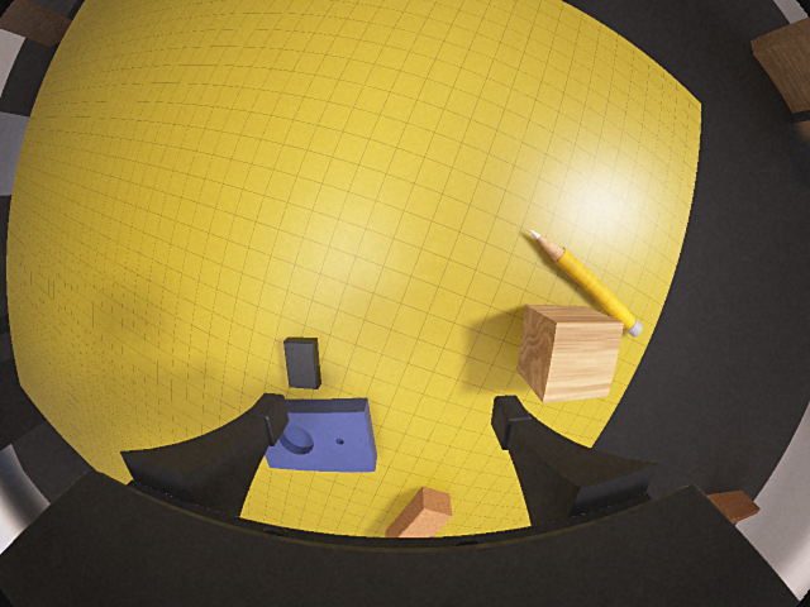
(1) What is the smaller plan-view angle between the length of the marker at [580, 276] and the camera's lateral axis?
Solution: 34°.
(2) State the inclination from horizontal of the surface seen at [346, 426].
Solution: 0°.
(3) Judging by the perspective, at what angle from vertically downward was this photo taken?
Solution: 12°.
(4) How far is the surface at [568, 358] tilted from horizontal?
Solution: 0°.
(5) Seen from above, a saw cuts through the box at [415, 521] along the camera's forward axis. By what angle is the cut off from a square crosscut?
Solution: 64°.
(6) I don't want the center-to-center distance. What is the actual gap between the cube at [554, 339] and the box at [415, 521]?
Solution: 5 inches.
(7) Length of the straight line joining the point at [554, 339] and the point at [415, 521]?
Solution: 7 inches.
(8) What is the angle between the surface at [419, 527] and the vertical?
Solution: 89°.
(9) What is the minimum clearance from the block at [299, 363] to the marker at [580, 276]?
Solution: 6 inches.
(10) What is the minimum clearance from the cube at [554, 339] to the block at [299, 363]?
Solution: 5 inches.
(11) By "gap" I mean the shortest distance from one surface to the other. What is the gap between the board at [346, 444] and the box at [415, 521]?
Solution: 2 inches.
